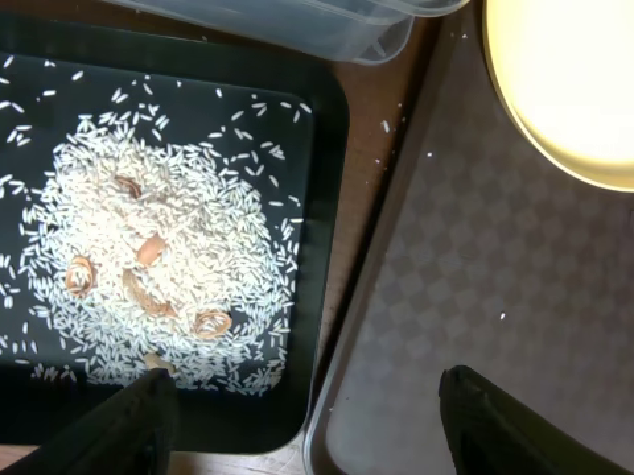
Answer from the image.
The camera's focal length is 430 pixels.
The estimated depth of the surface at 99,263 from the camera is 21.6 centimetres.
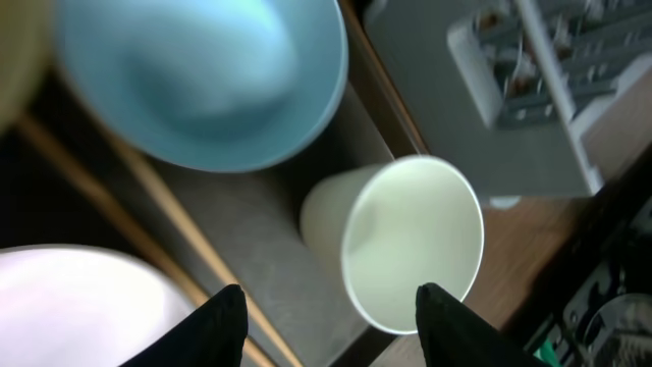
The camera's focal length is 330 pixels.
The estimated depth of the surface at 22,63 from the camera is 14.0 centimetres.
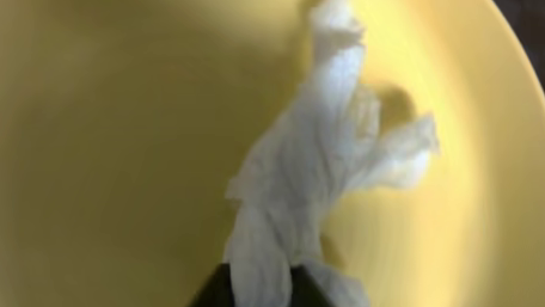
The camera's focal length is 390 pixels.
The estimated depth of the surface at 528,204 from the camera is 10.2 centimetres.
